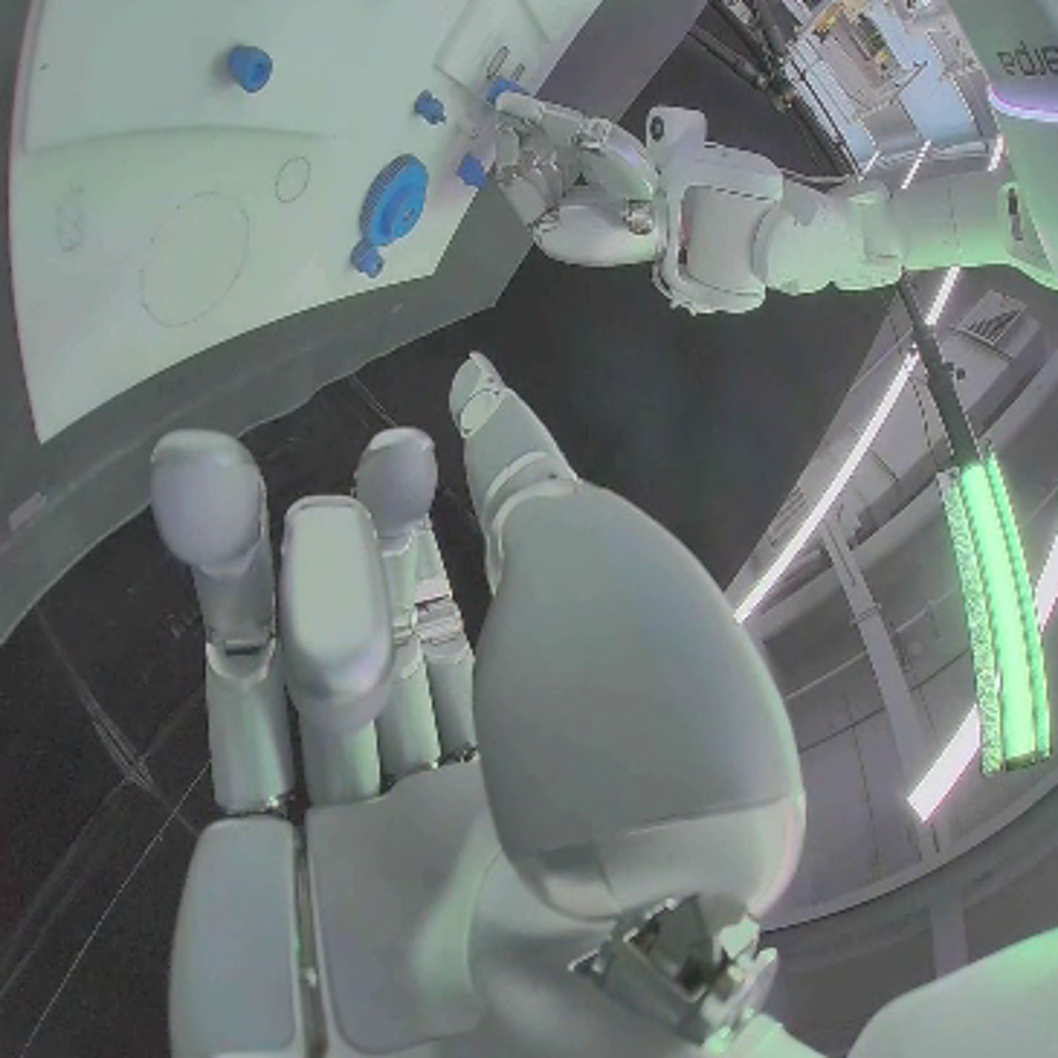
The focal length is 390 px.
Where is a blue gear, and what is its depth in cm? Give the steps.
Location: (392, 207)
Edge pixels: (373, 245), (416, 159)
Apparent size = √((416 − 373)² + (245 − 159)²) = 96 px
Physical size ≈ 6.0 cm
Depth = focal length × physical size ÷ apparent size = 390 × 6.0 ÷ 96 = 24.4 cm
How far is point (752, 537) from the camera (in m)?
1.168
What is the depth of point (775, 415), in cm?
103.7
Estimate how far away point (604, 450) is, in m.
1.171
